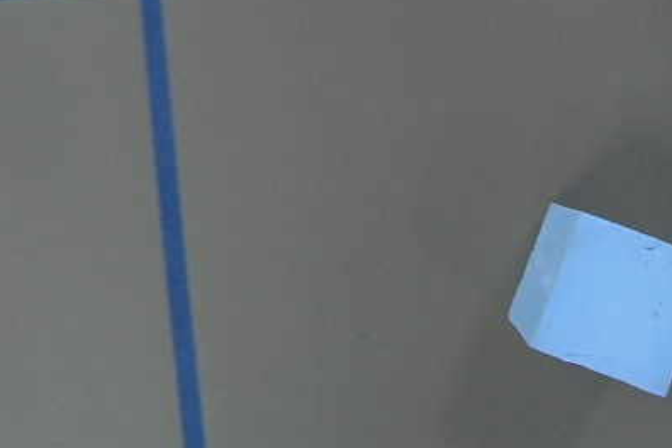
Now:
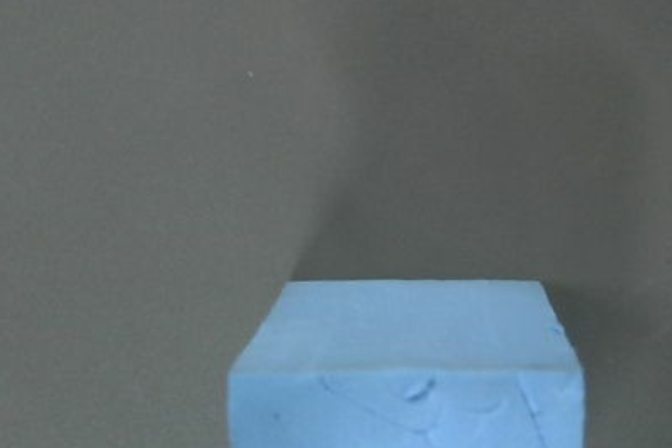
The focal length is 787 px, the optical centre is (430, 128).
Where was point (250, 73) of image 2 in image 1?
[566, 99]
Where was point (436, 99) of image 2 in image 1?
[646, 145]
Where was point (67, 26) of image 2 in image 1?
[491, 43]
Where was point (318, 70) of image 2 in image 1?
[597, 110]
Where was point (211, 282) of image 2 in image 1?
[507, 189]
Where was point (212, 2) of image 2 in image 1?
[562, 60]
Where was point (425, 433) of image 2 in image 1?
[647, 264]
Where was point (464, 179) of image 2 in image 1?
[644, 187]
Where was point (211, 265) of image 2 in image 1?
[510, 181]
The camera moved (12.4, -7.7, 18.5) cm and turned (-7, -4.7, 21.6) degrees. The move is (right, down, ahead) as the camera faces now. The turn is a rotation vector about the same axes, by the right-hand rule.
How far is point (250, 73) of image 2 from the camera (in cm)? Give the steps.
Same point in image 1: (566, 99)
Lens distortion: small
Without the rotation = (566, 99) rotated by (7, 4.7, -21.6) degrees = (595, -60)
Parallax in x = 595 - 250 = 345 px
Pixels from centre = 595 - 430 = 165 px
Depth = (focal length * move right - pixels from centre * move ahead) / parallax = (787 * 12.4 - 165 * 18.5) / 345 = (9758.8 - 3052.5) / 345 = 6706.3 / 345 = 19.4 cm
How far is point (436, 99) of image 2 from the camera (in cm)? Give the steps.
Same point in image 1: (646, 145)
Lens distortion: small
Without the rotation = (646, 145) rotated by (7, 4.7, -21.6) degrees = (691, -46)
Parallax in x = 691 - 436 = 255 px
Pixels from centre = 691 - 430 = 261 px
Depth = (focal length * move right - pixels from centre * move ahead) / parallax = (787 * 12.4 - 261 * 18.5) / 255 = (9758.8 - 4828.5) / 255 = 4930.3 / 255 = 19.3 cm
